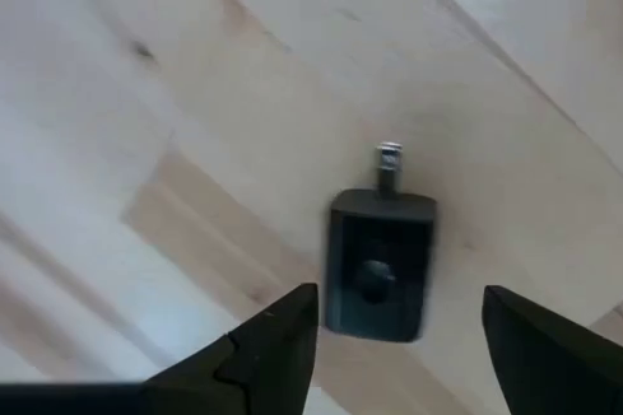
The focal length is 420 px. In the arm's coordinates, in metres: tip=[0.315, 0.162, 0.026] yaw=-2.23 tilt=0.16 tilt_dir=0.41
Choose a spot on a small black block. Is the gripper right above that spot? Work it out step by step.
Small black block: at (382, 265)
Going straight down, the gripper lands at: (405, 283)
Error right in the picture ≈ -0.006 m
Error up in the picture ≈ 0.005 m
Picture right, in the arm's axes = (cos(yaw), sin(yaw)) = (cos(-2.23), sin(-2.23)) = (-0.612, -0.790)
Picture up, in the arm's axes = (-sin(yaw), cos(yaw)) = (0.790, -0.612)
Move = error right × picture right + error up × picture up = -0.006 × (-0.612, -0.790) + 0.005 × (0.790, -0.612) = (0.008, 0.002) m
Target = tip + move = (0.315, 0.162) + (0.008, 0.002) = (0.323, 0.164) m
Distance to move = √(0.008² + 0.002²) = 0.008 m
Lined up (within 0.02 m)? 0.008 < 0.02, so yes
